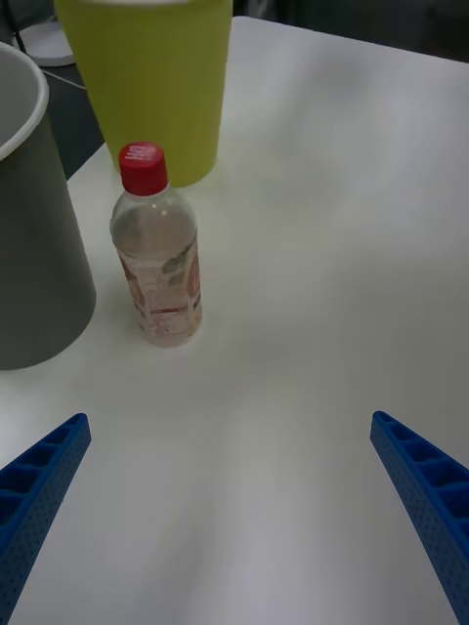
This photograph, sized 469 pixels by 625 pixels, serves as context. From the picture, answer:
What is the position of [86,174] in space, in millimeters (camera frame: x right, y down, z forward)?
(-214, -205, 559)

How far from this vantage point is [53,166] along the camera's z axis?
28.6 cm

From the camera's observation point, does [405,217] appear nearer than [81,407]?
No

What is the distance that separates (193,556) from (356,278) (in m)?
0.337

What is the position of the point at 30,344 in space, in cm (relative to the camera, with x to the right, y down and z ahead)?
(-19.4, 2.9, 36.6)

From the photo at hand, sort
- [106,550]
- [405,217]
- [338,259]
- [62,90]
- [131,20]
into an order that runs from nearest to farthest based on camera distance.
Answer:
[106,550] → [131,20] → [338,259] → [405,217] → [62,90]

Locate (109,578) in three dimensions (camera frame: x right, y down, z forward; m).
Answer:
(-0.097, 0.208, 0.299)

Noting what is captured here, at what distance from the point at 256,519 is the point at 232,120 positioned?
60.0 centimetres

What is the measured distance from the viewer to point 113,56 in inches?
15.20

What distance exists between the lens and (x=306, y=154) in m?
0.598

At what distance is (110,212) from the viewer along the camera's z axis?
521mm

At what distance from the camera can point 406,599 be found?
0.962 feet

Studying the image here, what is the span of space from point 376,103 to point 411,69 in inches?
6.20

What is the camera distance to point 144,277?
12.16 inches

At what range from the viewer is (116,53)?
38.3 cm

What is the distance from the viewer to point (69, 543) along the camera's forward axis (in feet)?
1.027

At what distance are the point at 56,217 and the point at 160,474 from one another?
0.236m

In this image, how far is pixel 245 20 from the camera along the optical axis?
2.830ft

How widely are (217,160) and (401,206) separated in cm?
27.8

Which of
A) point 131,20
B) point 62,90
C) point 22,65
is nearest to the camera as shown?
point 22,65

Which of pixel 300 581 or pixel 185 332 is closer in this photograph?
pixel 300 581

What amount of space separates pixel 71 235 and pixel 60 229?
0.029 m

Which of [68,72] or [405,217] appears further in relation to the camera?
[68,72]
